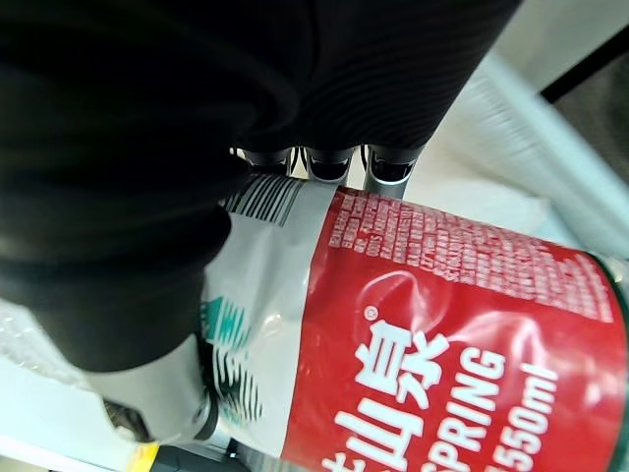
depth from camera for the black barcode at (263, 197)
8.7 cm
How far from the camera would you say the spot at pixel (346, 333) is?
7.1 cm
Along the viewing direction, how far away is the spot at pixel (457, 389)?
6.7 cm
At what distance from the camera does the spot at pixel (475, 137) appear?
26.0 cm
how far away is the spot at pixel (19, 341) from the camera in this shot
8.2 cm
